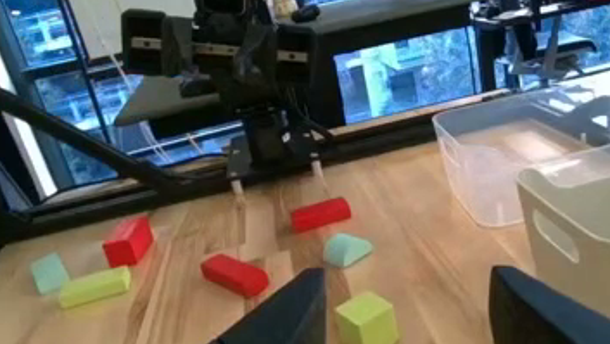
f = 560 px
the depth at the point at (x=406, y=114), in cm? 91.3
the depth at the point at (x=590, y=220), in cm? 42.1
the depth at the point at (x=30, y=251), in cm? 71.0
the depth at the point at (x=85, y=241), in cm? 70.7
the depth at the point at (x=578, y=0), in cm? 238.1
